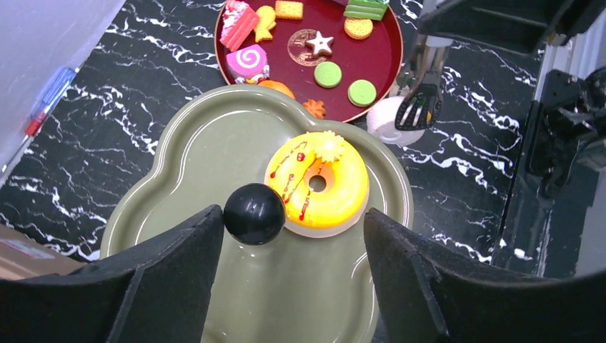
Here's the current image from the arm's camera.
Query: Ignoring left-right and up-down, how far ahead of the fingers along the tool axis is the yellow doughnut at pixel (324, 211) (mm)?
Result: 19 millimetres
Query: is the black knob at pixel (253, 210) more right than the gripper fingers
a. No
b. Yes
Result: a
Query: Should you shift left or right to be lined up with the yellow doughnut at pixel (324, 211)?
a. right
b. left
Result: a
